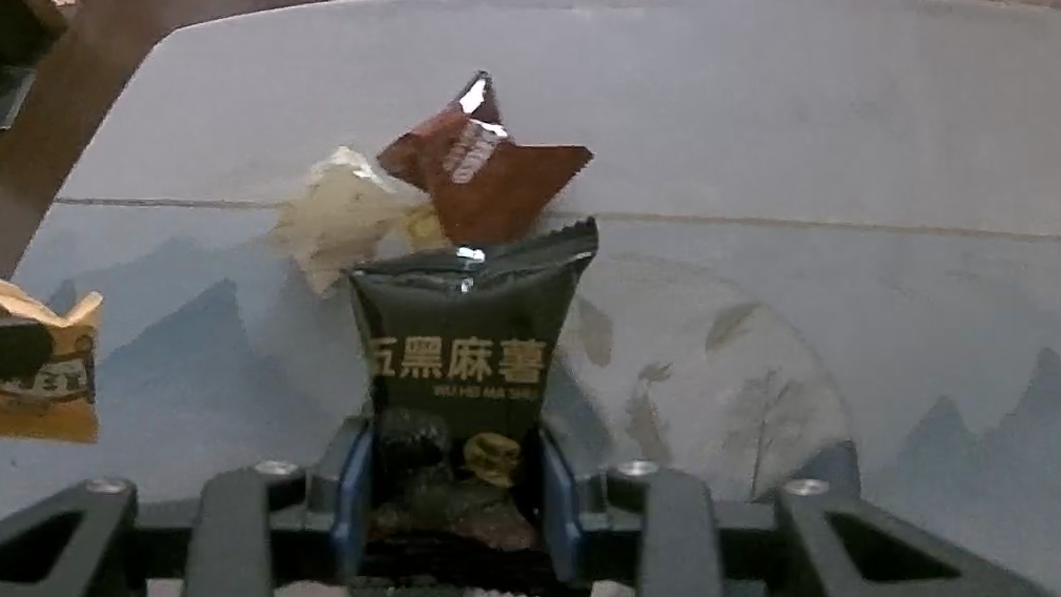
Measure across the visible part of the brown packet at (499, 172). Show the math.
Physical size ~ 7.4 cm
Endpoints: (442, 110), (538, 215)
Apparent size = sqrt((538 - 442)**2 + (215 - 110)**2) = 142 px
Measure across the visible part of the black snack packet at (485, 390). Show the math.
Physical size ~ 5.4 cm
Endpoints: (472, 249), (500, 549)
Apparent size = sqrt((500 - 472)**2 + (549 - 249)**2) = 301 px
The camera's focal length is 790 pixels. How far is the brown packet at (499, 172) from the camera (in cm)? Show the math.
Depth = focal length * physical size / apparent size = 790 * 7.4 / 142 = 41.2 cm
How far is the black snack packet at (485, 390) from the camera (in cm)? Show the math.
Depth = focal length * physical size / apparent size = 790 * 5.4 / 301 = 14.2 cm
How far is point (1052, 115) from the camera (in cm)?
36.1
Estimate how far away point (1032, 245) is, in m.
0.33
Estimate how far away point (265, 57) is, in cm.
56.0
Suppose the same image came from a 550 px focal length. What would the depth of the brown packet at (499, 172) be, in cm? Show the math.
Depth = focal length * physical size / apparent size = 550 * 7.4 / 142 = 28.7 cm
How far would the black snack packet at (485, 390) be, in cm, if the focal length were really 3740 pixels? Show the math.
Depth = focal length * physical size / apparent size = 3740 * 5.4 / 301 = 67.1 cm
